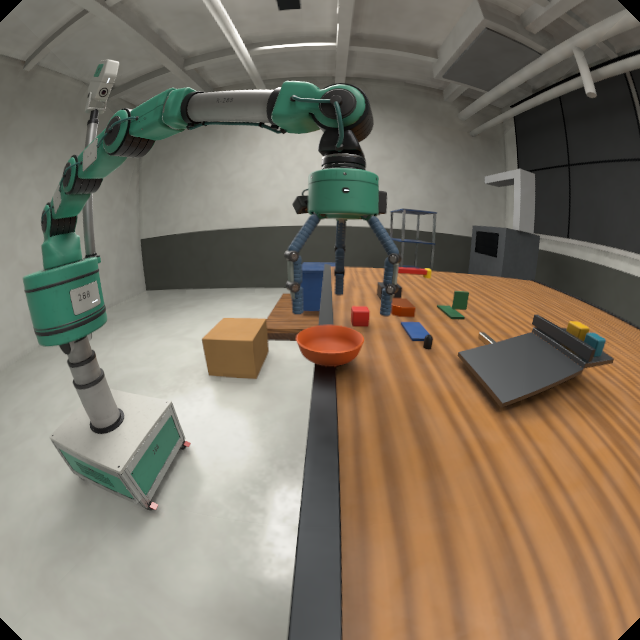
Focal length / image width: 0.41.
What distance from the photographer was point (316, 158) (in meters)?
3.846

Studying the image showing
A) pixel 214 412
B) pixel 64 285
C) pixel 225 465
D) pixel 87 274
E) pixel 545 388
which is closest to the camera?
pixel 545 388

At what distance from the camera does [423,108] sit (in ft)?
11.109

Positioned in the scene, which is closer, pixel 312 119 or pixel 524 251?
pixel 312 119

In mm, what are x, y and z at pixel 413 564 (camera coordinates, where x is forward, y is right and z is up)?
(134, 73, -192)

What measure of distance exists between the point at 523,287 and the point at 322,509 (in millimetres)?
1558

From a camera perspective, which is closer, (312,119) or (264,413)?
(312,119)

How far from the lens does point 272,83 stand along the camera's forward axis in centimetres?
331.2

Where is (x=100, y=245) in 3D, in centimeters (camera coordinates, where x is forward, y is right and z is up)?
(324.0, -370.9, 125.9)

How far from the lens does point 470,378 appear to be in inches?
15.32

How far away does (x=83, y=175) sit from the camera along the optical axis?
1.392ft

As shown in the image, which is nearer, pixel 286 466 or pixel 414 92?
pixel 286 466

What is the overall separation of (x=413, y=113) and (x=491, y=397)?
5076mm

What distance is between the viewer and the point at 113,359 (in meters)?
2.017

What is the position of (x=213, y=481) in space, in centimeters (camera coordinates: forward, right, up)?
(101.9, -50.6, -76.8)

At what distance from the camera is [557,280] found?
2776 millimetres

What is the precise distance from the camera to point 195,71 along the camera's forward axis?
8.312 feet

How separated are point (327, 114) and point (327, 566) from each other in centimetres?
46.8

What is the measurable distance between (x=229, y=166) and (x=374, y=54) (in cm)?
310.2

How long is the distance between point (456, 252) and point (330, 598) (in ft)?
16.686

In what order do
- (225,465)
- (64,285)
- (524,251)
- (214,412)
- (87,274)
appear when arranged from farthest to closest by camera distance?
(524,251) → (214,412) → (225,465) → (87,274) → (64,285)

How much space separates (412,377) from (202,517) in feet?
3.527

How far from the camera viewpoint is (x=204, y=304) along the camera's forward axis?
371.2 centimetres
